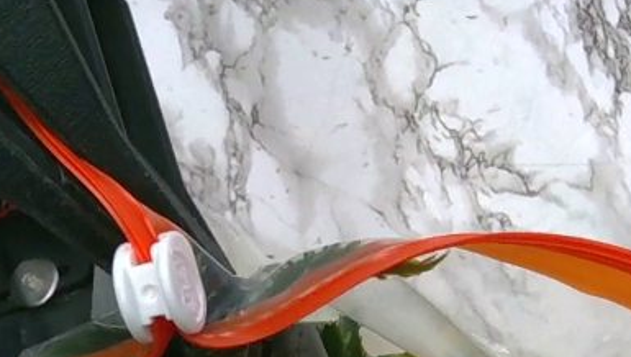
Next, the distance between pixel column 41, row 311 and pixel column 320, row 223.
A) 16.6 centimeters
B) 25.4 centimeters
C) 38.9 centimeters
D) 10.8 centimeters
A
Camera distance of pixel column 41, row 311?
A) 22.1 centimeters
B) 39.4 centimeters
B
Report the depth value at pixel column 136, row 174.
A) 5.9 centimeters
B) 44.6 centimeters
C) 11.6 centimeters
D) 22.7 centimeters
C
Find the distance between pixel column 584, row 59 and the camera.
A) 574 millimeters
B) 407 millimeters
B
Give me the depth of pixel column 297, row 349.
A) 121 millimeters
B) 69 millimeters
A
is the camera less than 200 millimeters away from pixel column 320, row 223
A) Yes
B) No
B
